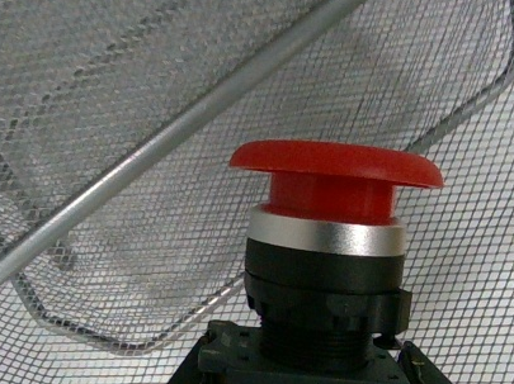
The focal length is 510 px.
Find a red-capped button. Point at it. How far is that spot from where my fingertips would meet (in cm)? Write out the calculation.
Where the fingertips would meet: pixel (296, 339), depth ≈ 10.2 cm
Red-capped button: pixel (326, 181), depth ≈ 8.4 cm
Ahead = object depth - fingertip depth = 8.4 - 10.2 = -1.8 cm
Right of the fingertips ≈ 0.3 cm
Down from the fingertips ≈ -3.0 cm
Total distance = √(ahead² + right² + down²) = √((-1.8)² + 0.3² + (-3.0)²) = 3.5 cm
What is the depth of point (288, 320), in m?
0.086
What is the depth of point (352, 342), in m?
0.087
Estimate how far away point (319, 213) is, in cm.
8.5
